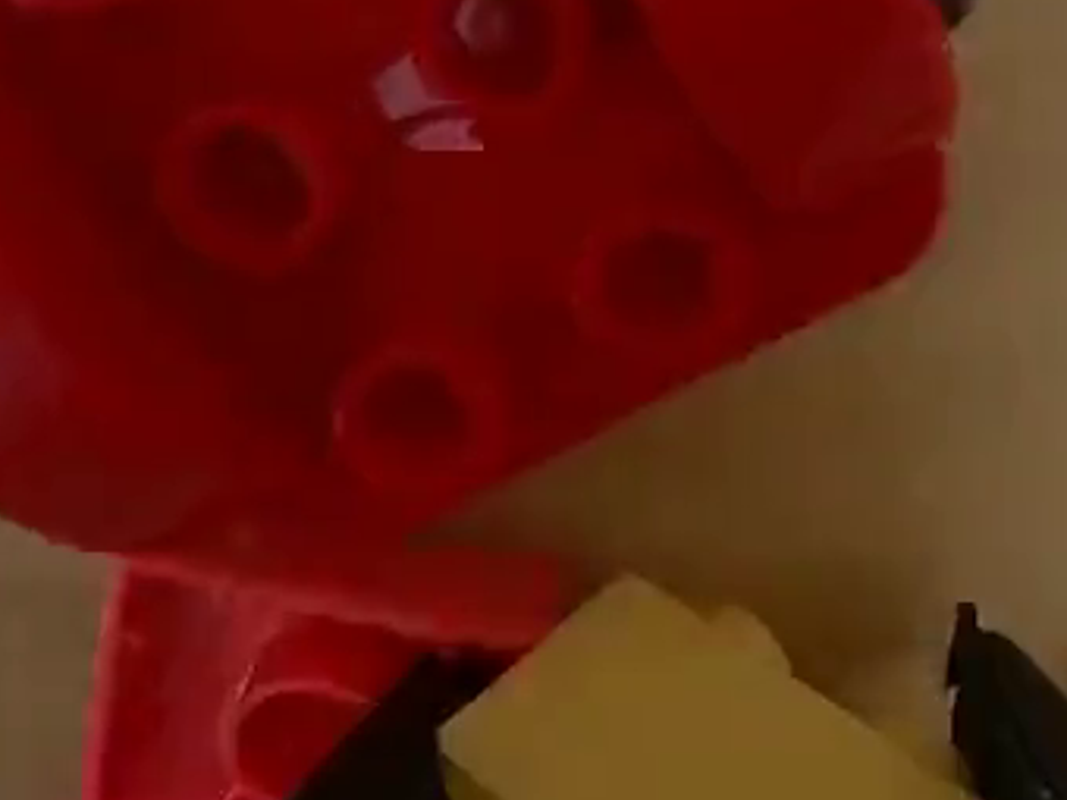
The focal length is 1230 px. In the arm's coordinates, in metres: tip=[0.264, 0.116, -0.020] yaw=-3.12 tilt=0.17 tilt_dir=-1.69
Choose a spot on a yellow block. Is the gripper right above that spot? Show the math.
Yellow block: pixel (732, 798)
Spot straight below the gripper: (717, 707)
Error right in the image ≈ 0.000 m
Error up in the image ≈ 0.008 m, ignoring height (the point only appears below the landing spot because of the viewpoint)
Image right, in the arm's axes = (cos(yaw), sin(yaw)) = (cos(-3.12), sin(-3.12)) = (-1.000, -0.022)
Image up, in the arm's axes = (-sin(yaw), cos(yaw)) = (0.022, -1.000)
Move = error right × image right + error up × image up = 0.000 × (-1.000, -0.022) + 0.008 × (0.022, -1.000) = (0.000, -0.008) m
Target = tip + move = (0.264, 0.116) + (0.000, -0.008) = (0.264, 0.108) m
Distance to move = √(0.000² + (-0.008)²) = 0.008 m
Lined up (within 0.02 m)? 0.008 < 0.02, so yes
